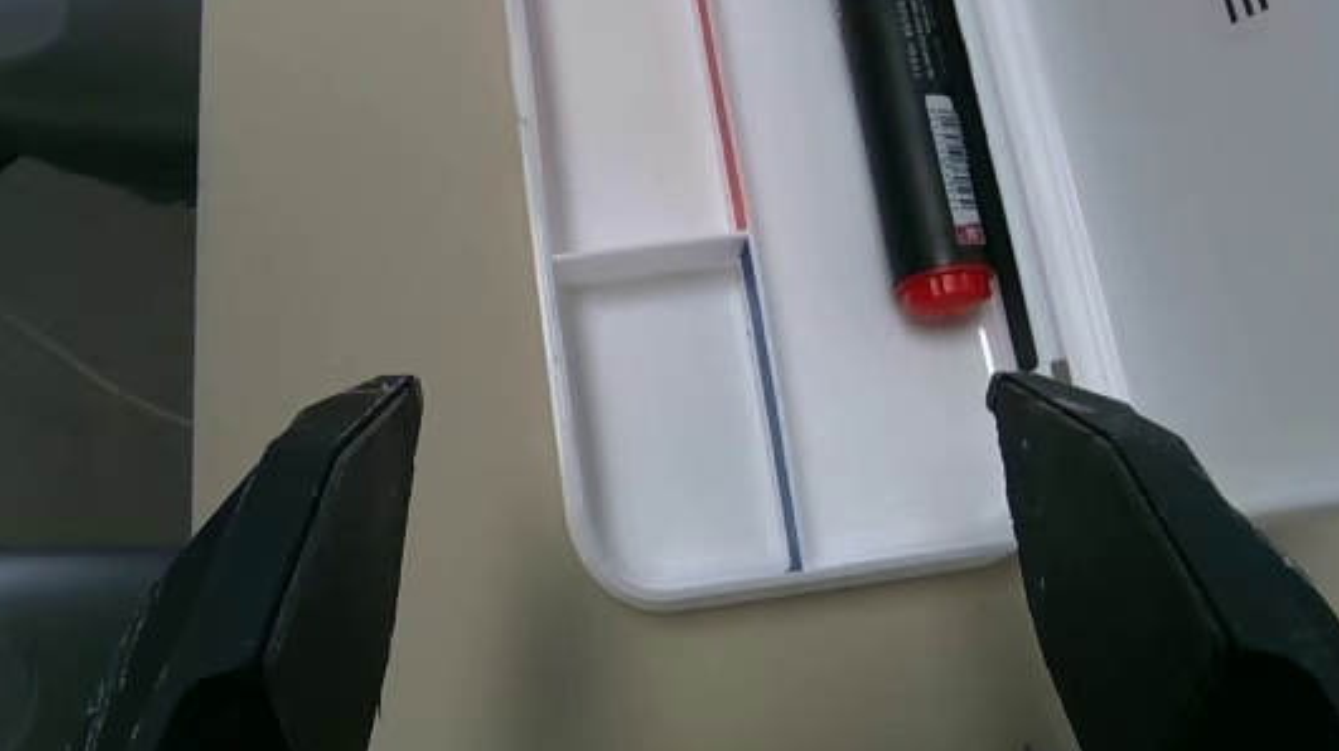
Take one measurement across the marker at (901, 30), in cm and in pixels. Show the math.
True span ≈ 1.7 cm
Endpoints: (846, 42), (935, 24)
Apparent span = √((935 - 846)² + (42 - 24)²) = 91 px
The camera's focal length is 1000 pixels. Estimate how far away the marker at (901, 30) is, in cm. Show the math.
Distance from the camera = focal length × true span / apparent span = 1000 × 1.7 / 91 = 18.7 cm
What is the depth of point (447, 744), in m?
0.170
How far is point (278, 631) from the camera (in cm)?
7.8
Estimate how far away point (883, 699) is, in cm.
17.2
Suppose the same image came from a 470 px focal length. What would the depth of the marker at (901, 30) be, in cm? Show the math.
Distance from the camera = focal length × true span / apparent span = 470 × 1.7 / 91 = 8.8 cm
